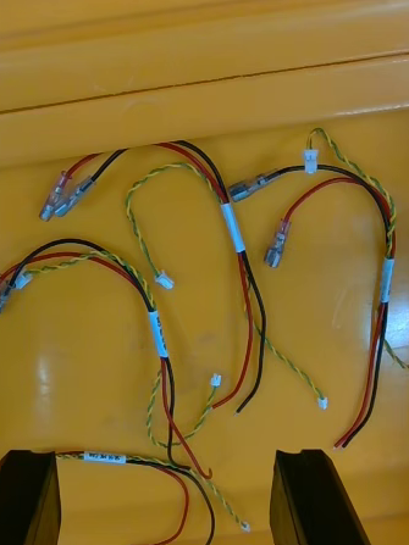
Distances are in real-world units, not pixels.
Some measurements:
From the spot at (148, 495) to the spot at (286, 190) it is 20.0 cm.
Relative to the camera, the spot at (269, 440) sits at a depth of 28.3 cm.
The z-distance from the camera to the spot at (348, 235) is 22.6 cm.
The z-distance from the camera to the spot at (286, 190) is 21.2 cm.
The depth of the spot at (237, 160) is 20.3 cm.
